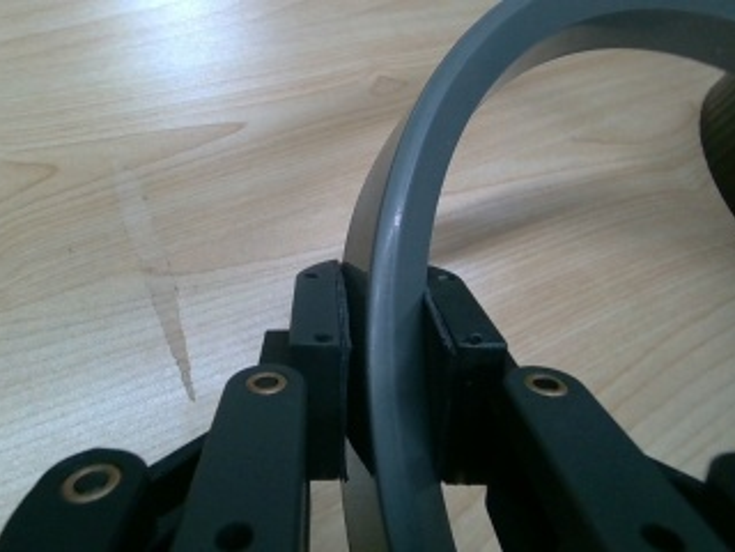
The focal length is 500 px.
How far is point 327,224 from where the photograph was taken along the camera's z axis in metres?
0.19

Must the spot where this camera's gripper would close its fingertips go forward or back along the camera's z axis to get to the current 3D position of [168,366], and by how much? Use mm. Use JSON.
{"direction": "forward", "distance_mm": 37}

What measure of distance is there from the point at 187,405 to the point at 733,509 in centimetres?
13.2

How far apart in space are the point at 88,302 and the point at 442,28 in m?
0.22

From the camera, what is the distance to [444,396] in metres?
0.08

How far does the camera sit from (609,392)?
0.19 meters

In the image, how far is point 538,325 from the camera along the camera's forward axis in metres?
0.20

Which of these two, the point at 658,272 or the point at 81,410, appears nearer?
the point at 81,410

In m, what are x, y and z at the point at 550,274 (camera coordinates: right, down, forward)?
(0.074, 0.000, 0.209)

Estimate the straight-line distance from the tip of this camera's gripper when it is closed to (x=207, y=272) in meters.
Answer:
0.08

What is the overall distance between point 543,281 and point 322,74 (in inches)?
5.20

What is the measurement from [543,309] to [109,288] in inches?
6.27

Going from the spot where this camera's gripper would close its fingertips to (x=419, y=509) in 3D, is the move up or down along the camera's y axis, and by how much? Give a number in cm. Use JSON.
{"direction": "down", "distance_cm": 2.9}

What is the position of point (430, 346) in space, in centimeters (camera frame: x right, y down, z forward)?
(1.0, 1.1, 8.3)

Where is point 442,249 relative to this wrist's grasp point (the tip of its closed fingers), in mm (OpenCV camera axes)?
(28, -18, 86)

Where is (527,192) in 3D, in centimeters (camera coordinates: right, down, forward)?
(7.0, -3.7, 22.7)

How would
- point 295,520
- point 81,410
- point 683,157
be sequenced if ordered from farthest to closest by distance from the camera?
1. point 683,157
2. point 81,410
3. point 295,520

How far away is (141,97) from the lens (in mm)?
193

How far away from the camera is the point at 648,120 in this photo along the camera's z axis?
0.28m

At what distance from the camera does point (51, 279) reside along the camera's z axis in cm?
15.2

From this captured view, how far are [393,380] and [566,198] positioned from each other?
0.589 feet

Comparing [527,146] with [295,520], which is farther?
[527,146]

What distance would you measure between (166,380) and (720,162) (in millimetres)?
279

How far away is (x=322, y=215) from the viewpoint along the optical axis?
0.19 meters

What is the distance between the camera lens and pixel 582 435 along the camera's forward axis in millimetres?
63

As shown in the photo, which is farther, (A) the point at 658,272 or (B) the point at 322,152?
(A) the point at 658,272

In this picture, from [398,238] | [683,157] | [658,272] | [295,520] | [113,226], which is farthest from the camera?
[683,157]
